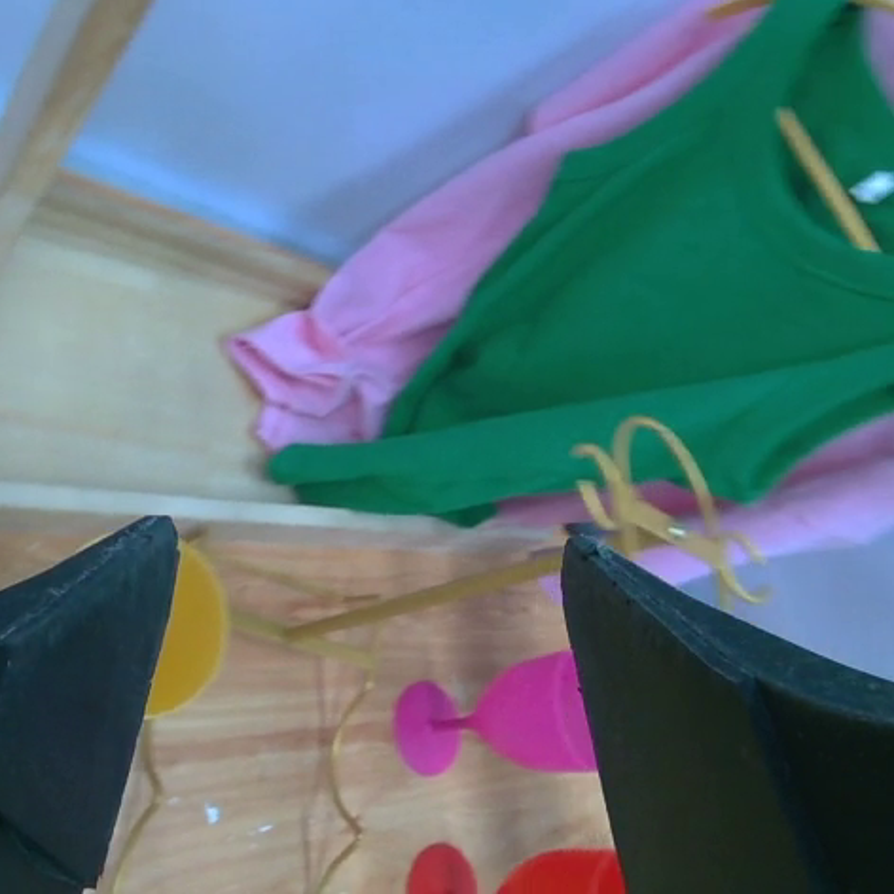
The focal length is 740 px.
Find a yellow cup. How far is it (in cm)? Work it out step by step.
Location: (197, 629)
Endpoints: (179, 707), (209, 563)
Apparent size = sqrt((209 - 179)**2 + (707 - 563)**2) = 147 px
Physical size ~ 6.6 cm
Distance = focal length * physical size / apparent size = 740 * 6.6 / 147 = 33.2 cm
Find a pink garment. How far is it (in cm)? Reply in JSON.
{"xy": [328, 364], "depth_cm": 61.1}
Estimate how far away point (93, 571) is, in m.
0.109
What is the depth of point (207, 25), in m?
0.515
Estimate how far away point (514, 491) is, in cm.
52.3
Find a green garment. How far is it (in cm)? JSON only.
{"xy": [682, 286], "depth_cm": 48.7}
